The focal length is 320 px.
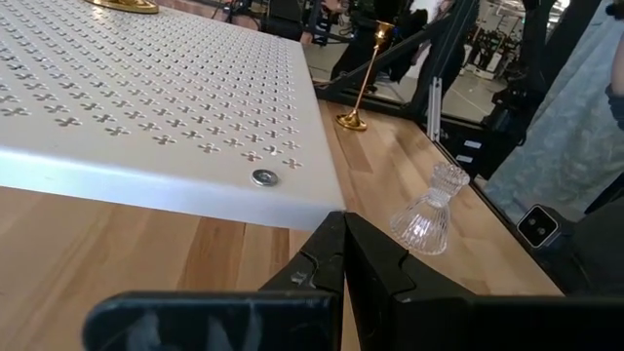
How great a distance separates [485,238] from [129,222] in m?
0.373

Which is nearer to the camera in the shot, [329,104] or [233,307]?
[233,307]

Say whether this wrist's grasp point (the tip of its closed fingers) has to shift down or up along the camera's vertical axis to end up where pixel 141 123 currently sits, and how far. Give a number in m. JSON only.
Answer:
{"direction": "up", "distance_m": 0.039}

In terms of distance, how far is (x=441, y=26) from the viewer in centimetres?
65.3

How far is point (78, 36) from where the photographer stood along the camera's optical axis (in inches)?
6.47

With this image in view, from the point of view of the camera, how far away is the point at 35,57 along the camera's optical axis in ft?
0.434

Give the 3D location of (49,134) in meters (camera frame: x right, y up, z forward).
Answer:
(-0.080, 0.013, 0.094)

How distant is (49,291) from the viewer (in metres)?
0.197

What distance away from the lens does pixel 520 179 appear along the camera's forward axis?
1846 mm

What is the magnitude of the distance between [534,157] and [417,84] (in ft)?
4.791

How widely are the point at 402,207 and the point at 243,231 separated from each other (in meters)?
0.216

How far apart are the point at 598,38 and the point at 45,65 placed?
2154 millimetres

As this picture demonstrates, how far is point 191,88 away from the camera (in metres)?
0.153

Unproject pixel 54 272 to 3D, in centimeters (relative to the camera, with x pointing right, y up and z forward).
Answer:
(-17.3, -6.2, 20.8)

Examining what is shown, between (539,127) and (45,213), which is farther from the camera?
(539,127)

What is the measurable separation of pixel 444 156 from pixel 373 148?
0.502ft

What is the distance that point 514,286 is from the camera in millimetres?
317

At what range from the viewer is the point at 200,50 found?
0.206 m

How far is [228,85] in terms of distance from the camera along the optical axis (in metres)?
0.170

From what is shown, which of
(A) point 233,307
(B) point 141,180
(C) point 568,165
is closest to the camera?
(A) point 233,307

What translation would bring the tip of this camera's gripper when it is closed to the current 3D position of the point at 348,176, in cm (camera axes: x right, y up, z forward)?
(3.7, 2.1, 32.6)

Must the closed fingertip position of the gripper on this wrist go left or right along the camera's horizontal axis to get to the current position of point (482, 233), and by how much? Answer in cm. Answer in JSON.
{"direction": "right", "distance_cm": 19.3}

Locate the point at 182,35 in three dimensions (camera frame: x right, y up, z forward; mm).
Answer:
(-95, 103, 226)

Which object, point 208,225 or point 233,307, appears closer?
point 233,307

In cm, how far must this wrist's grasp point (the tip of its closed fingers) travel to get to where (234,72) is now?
12.8

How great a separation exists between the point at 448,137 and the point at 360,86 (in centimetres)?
26.2

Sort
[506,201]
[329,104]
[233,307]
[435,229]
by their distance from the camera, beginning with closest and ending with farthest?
[233,307], [435,229], [329,104], [506,201]
